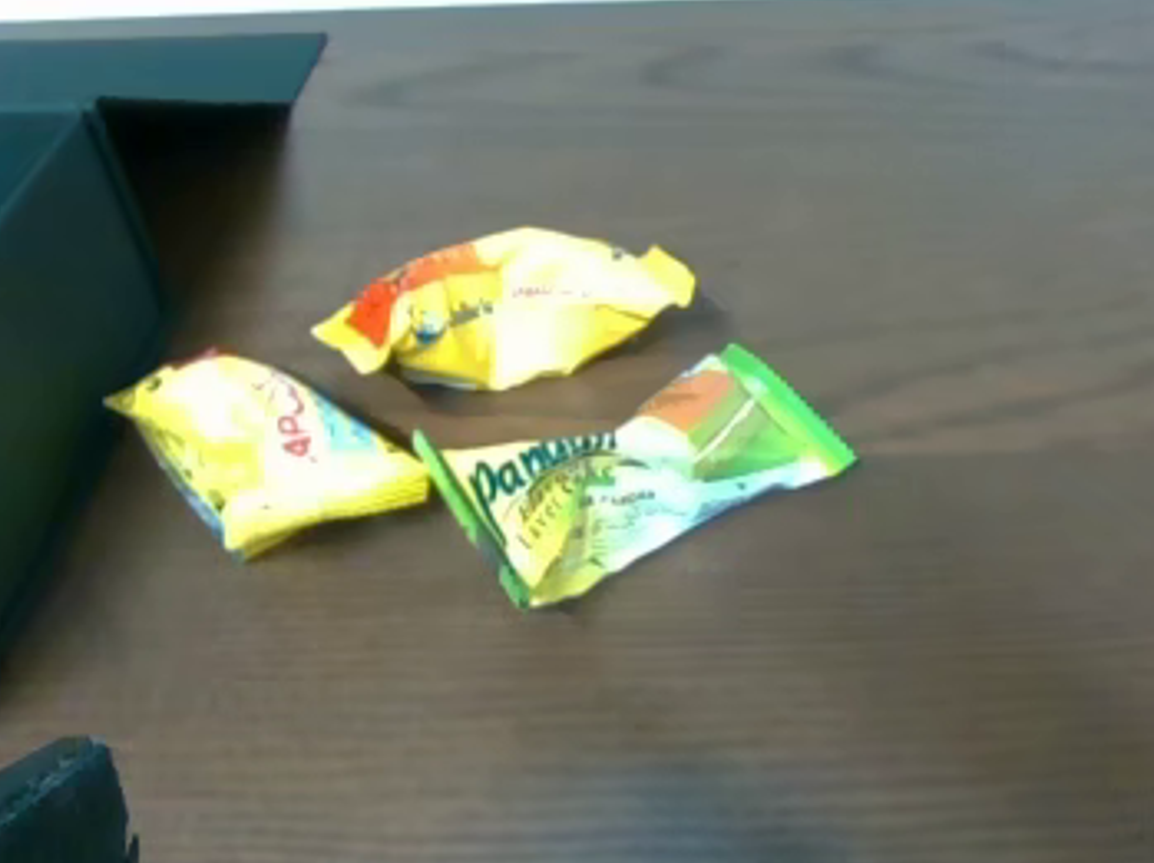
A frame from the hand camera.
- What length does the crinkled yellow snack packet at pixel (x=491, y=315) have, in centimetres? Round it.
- I make the crinkled yellow snack packet at pixel (x=491, y=315) about 11 centimetres.
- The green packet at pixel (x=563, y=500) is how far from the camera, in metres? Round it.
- Around 0.28 metres.
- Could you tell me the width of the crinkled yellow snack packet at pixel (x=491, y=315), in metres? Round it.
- Looks like 0.05 metres.
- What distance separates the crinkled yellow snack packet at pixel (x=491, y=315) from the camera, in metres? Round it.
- Depth: 0.34 metres.
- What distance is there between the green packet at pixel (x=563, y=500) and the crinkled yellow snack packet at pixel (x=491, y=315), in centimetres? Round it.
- 9 centimetres or so.
